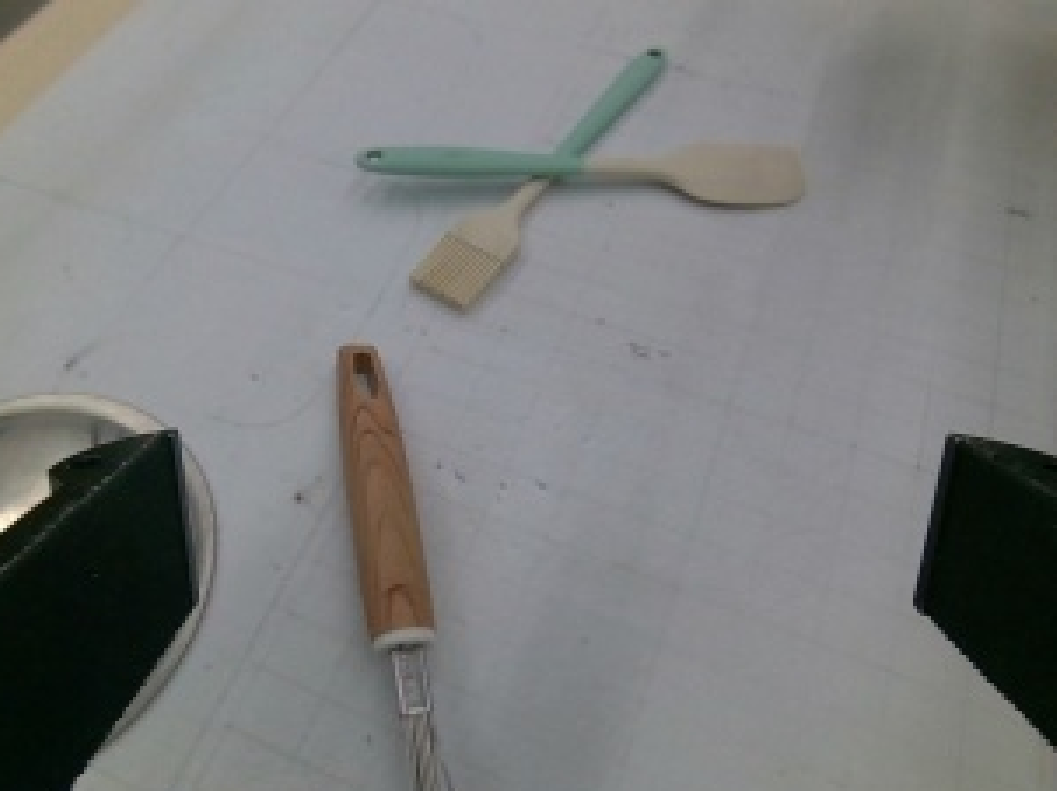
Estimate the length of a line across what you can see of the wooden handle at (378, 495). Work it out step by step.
Real size ≈ 2.0 cm
Edge pixels: (353, 500), (411, 490)
Apparent size = sqrt((411 - 353)^2 + (500 - 490)^2) = 59 px
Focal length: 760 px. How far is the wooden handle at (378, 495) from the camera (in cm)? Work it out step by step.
Distance from the camera = focal length * real size / apparent size = 760 * 2.0 / 59 = 25.8 cm
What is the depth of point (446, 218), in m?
0.350
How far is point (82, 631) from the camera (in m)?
0.071
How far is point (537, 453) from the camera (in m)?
0.288
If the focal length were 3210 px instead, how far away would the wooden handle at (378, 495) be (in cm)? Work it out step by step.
Distance from the camera = focal length * real size / apparent size = 3210 * 2.0 / 59 = 108.8 cm
